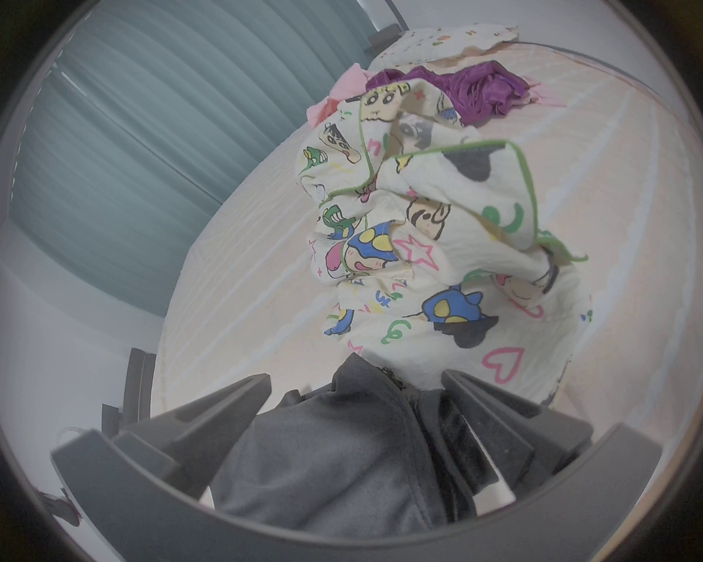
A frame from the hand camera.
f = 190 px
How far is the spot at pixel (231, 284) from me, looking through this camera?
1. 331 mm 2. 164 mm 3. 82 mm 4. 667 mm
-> 1. 331 mm
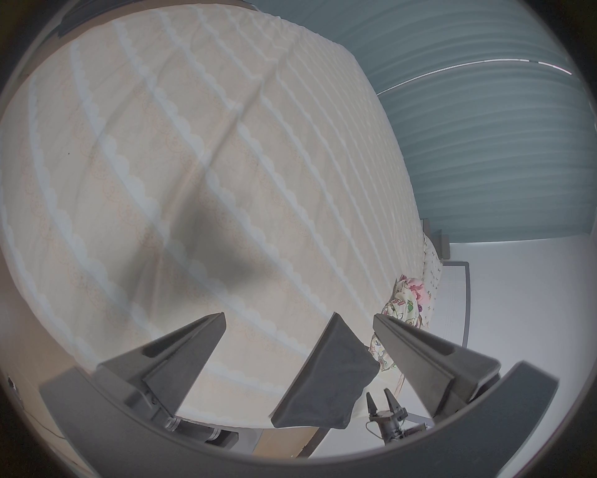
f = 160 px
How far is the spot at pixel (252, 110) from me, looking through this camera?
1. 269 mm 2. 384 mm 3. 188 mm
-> 3. 188 mm
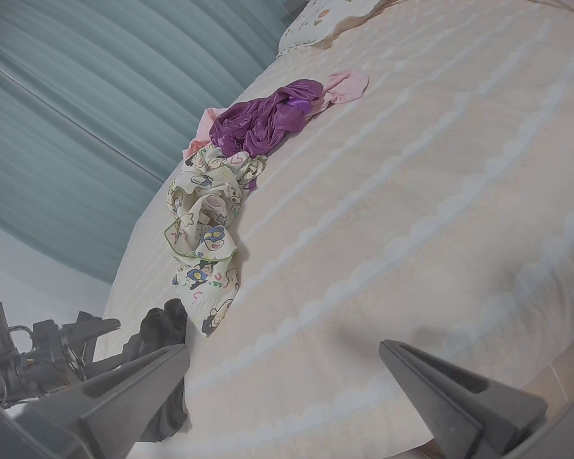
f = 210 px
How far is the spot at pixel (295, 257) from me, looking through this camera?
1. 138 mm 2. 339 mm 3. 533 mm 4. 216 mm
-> 4. 216 mm
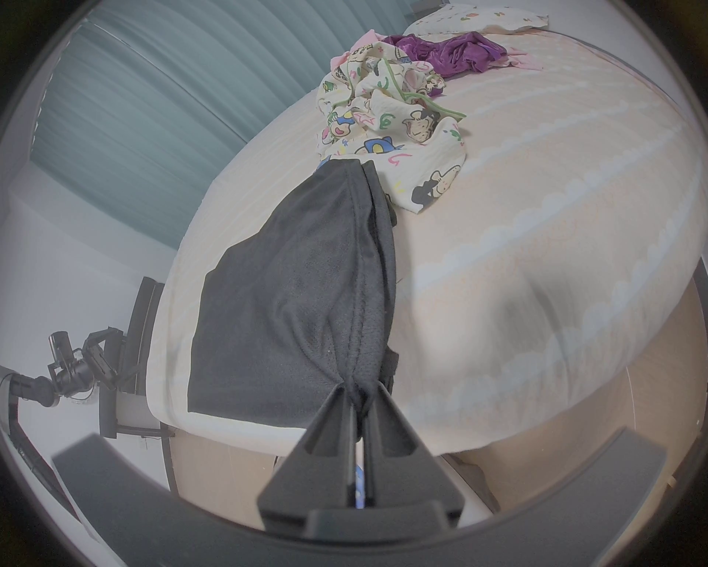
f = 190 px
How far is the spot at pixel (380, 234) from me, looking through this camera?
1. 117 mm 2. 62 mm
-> 1. 117 mm
